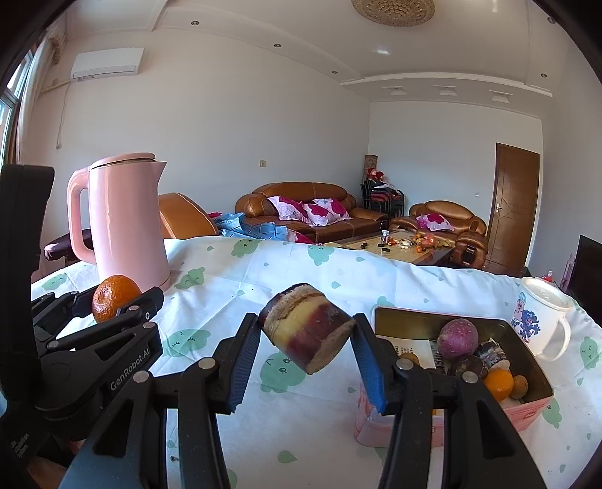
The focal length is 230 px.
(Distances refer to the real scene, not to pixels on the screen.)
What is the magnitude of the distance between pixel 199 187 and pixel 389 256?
2.051 meters

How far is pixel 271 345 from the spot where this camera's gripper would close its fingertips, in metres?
0.138

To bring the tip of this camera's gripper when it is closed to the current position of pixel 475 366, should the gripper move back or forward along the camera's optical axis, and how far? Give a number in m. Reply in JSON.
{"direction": "forward", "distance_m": 0.032}

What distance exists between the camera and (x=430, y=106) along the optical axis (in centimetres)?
316.1

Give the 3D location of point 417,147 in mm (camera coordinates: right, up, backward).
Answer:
(2139, 2092, -3593)

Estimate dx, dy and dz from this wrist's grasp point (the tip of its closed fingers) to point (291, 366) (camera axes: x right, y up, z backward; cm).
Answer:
(-1.4, -7.3, -8.8)

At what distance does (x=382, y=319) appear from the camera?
253 mm

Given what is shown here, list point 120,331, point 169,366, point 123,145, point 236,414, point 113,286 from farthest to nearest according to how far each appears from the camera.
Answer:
point 123,145 > point 169,366 > point 236,414 > point 113,286 > point 120,331

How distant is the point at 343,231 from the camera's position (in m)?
2.643

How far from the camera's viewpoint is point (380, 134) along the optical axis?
4.016 meters

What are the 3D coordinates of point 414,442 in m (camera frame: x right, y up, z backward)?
(0.028, -0.046, -0.039)

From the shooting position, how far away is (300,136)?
10.051 feet

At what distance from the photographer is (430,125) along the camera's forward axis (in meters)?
3.291

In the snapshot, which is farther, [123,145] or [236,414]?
[123,145]

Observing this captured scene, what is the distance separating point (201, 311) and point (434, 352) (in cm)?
31.1

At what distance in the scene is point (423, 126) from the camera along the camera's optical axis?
3393 mm

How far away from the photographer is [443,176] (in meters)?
3.392

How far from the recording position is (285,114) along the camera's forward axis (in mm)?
2755

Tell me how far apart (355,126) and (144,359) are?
467.7 cm

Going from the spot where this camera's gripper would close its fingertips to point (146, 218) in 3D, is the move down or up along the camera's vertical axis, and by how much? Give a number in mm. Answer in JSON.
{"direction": "up", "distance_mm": 98}

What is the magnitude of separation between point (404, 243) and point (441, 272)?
1.663 metres

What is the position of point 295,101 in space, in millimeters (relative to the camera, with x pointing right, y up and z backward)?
(-120, 2292, -2792)

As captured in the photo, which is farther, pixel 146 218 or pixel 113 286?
pixel 146 218

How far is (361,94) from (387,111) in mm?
644

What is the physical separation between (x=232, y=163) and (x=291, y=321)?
2782 millimetres

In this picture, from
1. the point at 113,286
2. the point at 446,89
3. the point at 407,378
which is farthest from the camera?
the point at 446,89

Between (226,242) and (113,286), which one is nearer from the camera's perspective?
(113,286)
